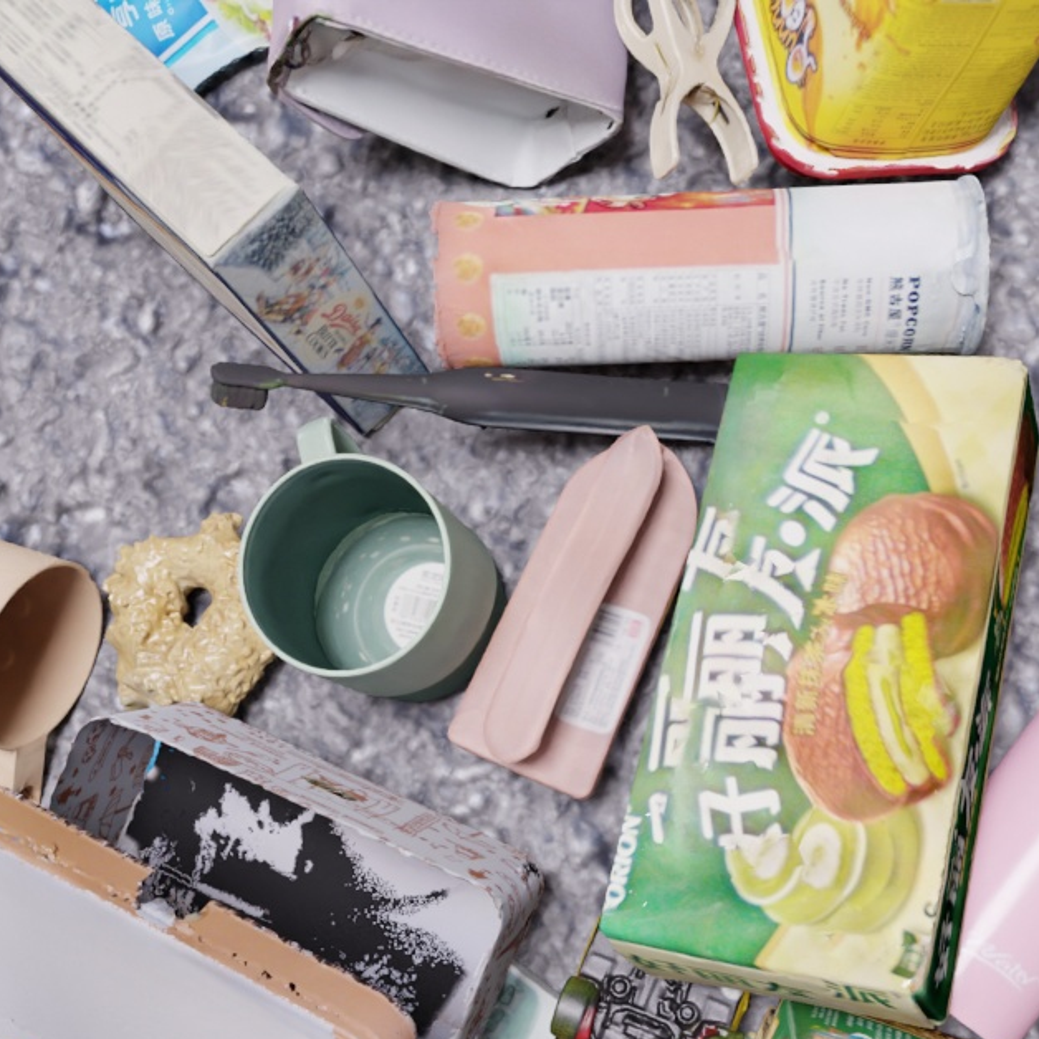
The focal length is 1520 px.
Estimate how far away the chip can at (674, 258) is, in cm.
61.0
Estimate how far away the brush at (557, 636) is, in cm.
60.7
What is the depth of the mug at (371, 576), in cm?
60.7
